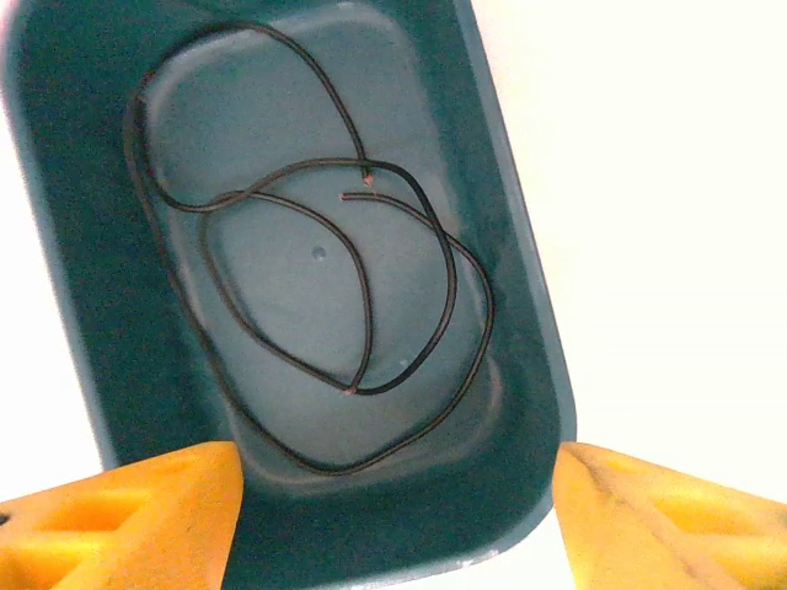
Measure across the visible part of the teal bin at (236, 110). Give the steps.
Real size ≈ 16.1 cm
Opposite edges: (66, 329), (523, 210)
Size in pixels = √((523 - 66)² + (329 - 210)²) = 472 px
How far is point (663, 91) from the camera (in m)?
0.21
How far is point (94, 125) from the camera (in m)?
0.20
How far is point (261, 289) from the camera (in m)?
0.23
